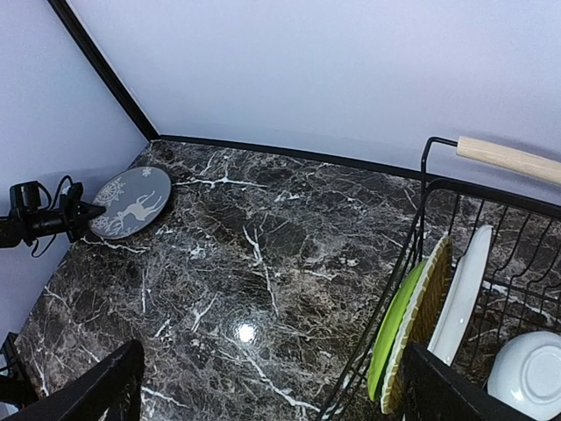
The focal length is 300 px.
[request] What is the current distance between the fingertips and the lime-green plate at 392,319 (mm)?
[reply] 148 mm
